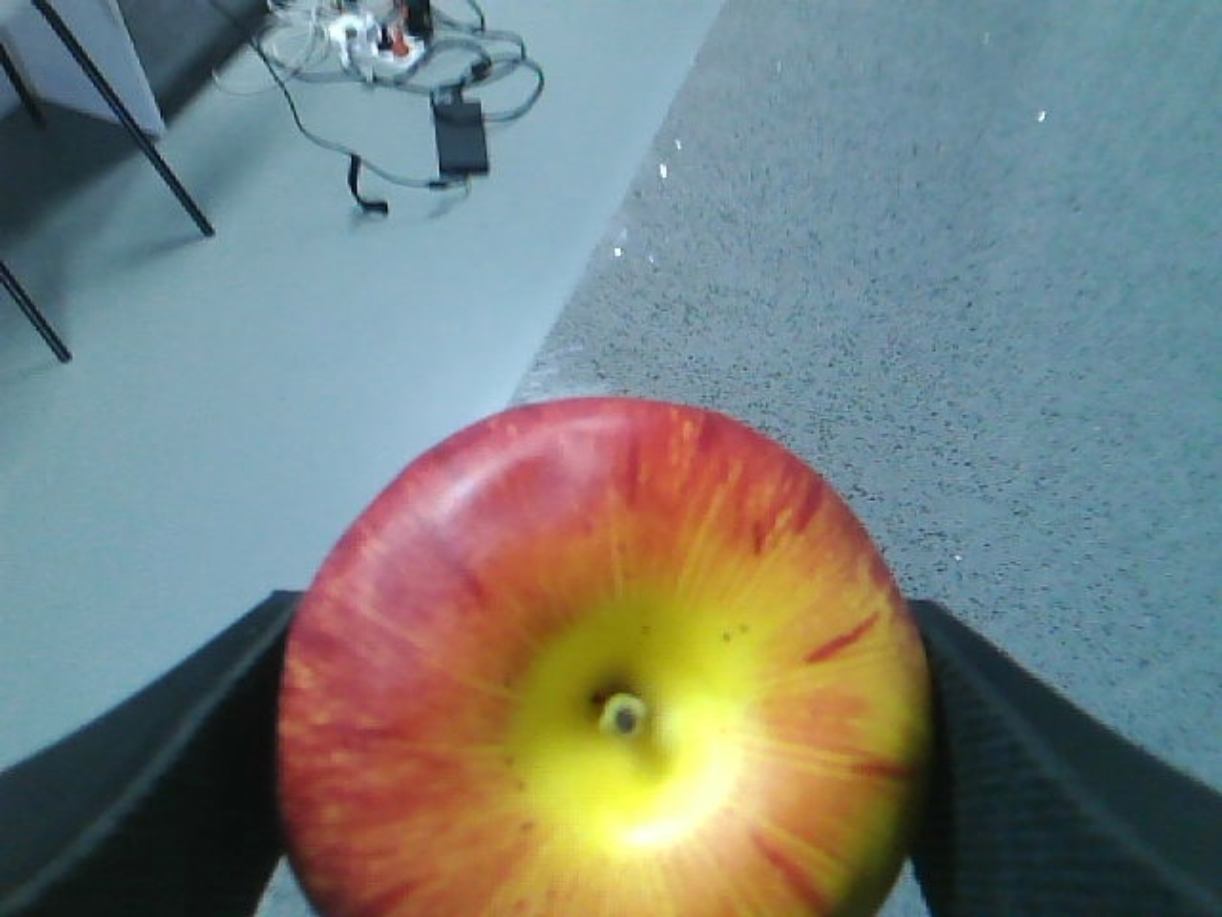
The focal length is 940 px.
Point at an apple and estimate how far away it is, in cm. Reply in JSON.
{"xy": [604, 667], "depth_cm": 10.0}
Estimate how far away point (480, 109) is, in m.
2.019
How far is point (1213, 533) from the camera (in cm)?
52.3
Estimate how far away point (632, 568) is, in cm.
10.0
